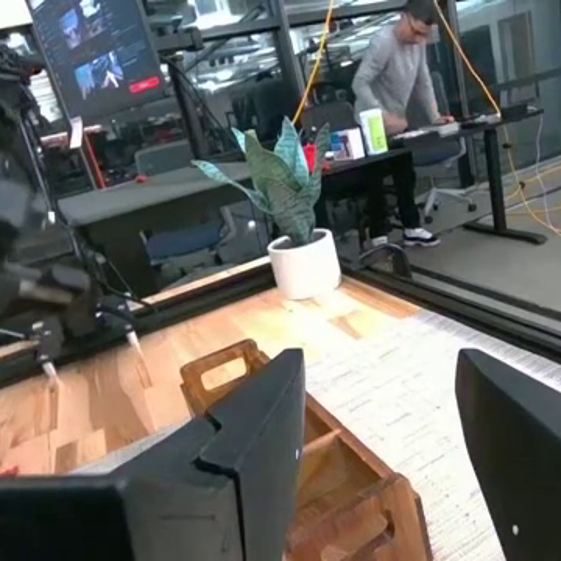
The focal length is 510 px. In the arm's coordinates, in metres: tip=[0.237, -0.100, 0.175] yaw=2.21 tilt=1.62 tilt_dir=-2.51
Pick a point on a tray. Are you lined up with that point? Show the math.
Tray: pixel (362, 511)
Going straight down, the gripper lands: below the picture
Gap right in the picture ≈ -0.030 m
Gap up in the picture ≈ 0.100 m
Picture right, in the arm's axes = (cos(yaw), sin(yaw)) = (cos(2.21), sin(2.21)) = (-0.597, 0.803)
Picture up, in the arm's axes = (-sin(yaw), cos(yaw)) = (-0.803, -0.597)
Move = gap right × picture right + gap up × picture up = -0.030 × (-0.597, 0.803) + 0.100 × (-0.803, -0.597) = (-0.062, -0.084) m
Target = tip + move = (0.237, -0.100) + (-0.062, -0.084) = (0.175, -0.184) m
Length of the move = √((-0.062)² + (-0.084)²) = 0.104 m
Lined up (within 0.02 m)? 0.104 ≥ 0.02, so no
